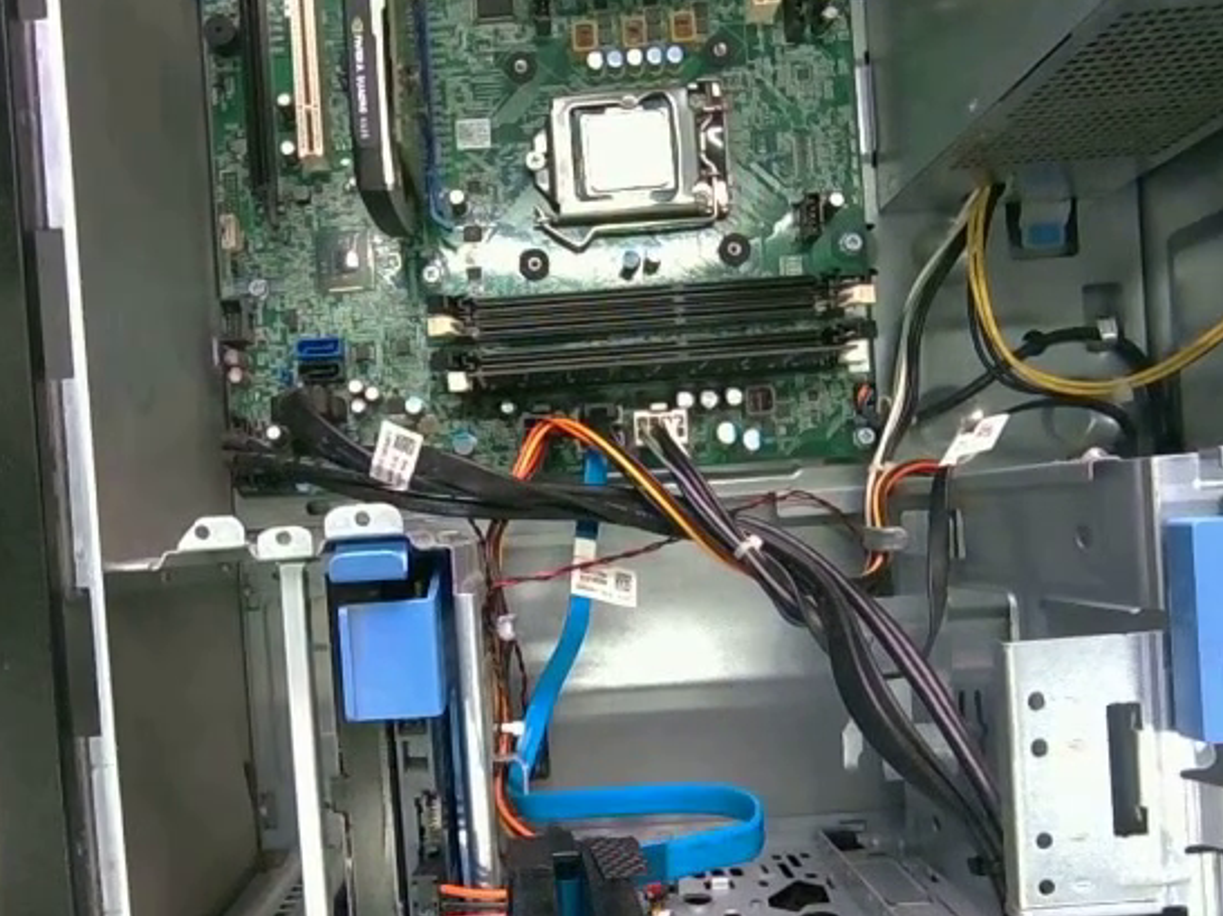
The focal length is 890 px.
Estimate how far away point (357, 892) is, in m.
0.20
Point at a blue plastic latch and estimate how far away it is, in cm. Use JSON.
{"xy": [1197, 543], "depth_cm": 17.8}
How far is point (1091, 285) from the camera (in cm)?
33.8
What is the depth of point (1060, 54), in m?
0.23
